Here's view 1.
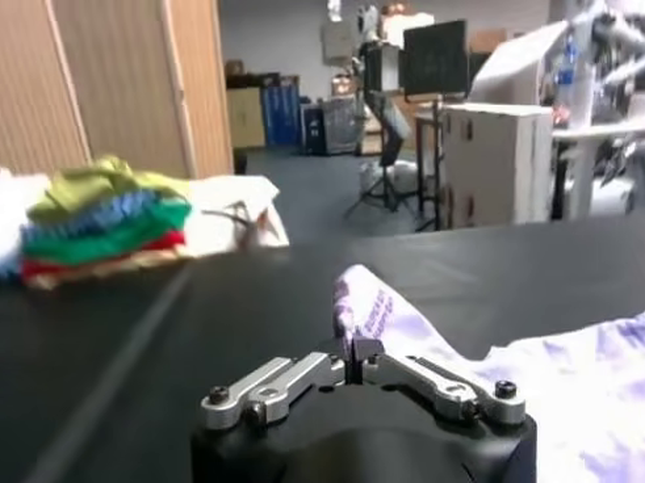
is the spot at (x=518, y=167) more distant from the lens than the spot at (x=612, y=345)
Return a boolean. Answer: true
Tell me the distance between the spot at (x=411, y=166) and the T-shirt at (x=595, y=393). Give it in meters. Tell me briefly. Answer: approx 3.68 m
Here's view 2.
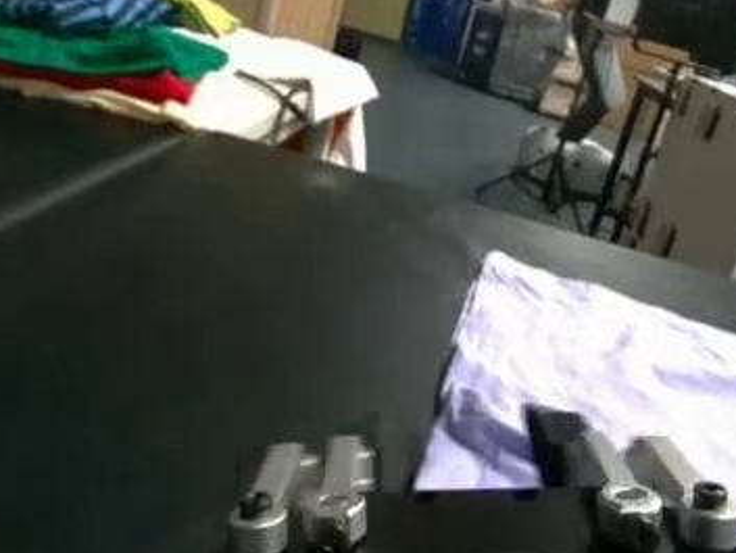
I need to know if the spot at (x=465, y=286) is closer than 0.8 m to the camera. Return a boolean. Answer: true
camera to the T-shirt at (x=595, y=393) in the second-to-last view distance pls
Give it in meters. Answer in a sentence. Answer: It's 0.28 m away.
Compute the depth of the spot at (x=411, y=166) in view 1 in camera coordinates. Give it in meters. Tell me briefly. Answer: 3.83 m.
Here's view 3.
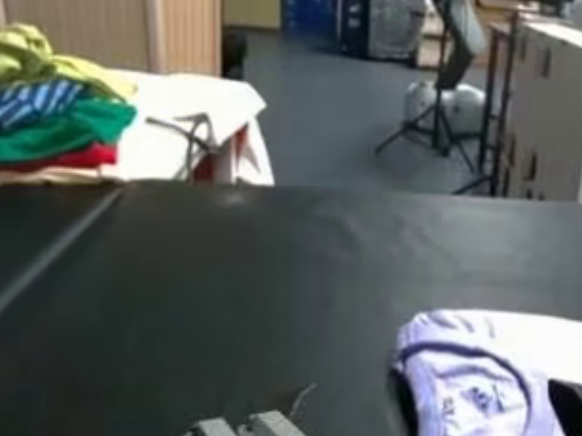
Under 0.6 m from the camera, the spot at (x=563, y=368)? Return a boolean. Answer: true
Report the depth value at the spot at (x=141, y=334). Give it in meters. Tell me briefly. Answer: Roughly 0.47 m.
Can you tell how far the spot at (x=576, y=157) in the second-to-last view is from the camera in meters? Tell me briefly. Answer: Approximately 3.60 m.
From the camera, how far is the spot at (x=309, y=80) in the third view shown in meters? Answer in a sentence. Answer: That's 5.22 m.
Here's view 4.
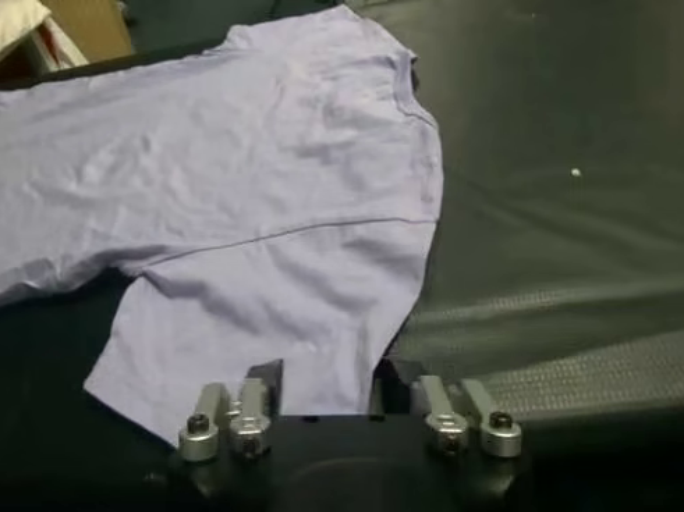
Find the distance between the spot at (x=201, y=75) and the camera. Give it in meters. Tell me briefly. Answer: 0.52 m.
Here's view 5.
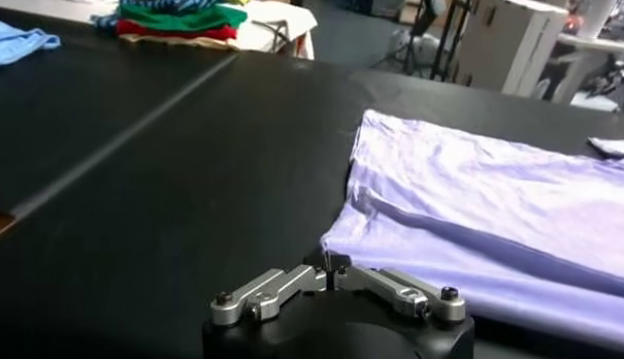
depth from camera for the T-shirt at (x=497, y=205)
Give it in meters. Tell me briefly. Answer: About 0.33 m from the camera.
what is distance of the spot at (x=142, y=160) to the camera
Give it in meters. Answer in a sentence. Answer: That's 0.33 m.
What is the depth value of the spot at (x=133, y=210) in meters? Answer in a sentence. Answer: The spot at (x=133, y=210) sits about 0.27 m away.
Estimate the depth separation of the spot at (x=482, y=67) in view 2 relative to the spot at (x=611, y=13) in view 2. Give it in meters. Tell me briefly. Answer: Approximately 3.66 m.
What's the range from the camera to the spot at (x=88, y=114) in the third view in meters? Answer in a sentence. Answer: It's roughly 0.87 m from the lens.
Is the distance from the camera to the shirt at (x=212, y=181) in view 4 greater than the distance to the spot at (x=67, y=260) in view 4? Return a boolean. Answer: true
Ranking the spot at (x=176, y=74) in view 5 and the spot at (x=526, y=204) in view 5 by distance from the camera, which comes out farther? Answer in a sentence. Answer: I'd go with the spot at (x=176, y=74) in view 5.
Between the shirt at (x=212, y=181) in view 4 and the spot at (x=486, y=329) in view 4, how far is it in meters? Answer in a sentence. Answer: It's about 0.24 m.
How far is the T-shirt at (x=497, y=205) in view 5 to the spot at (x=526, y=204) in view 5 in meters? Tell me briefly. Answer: Around 0.03 m, point to point.
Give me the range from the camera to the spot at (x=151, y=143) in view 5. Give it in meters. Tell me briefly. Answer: Estimated at 0.35 m.
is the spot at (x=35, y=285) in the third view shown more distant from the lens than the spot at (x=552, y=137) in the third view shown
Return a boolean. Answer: false
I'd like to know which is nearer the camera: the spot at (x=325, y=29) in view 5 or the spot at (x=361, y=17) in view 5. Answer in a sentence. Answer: The spot at (x=325, y=29) in view 5 is nearer the lens.
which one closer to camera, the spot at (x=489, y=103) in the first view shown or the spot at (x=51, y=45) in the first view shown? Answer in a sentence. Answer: The spot at (x=51, y=45) in the first view shown is nearer the lens.
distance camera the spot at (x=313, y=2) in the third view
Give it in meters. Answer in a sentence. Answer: Its depth is about 7.59 m.
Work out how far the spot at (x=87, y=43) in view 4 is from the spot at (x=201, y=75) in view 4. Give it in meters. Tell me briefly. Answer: ~2.34 m
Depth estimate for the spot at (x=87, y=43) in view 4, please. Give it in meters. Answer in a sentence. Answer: I'd say 2.32 m.
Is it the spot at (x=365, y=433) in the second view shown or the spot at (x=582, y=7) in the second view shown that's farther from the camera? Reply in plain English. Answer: The spot at (x=582, y=7) in the second view shown, I'd say.
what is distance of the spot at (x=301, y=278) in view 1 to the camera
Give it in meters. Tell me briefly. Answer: About 0.53 m from the camera.
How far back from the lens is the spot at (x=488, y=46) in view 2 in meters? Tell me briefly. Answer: Close to 6.40 m.
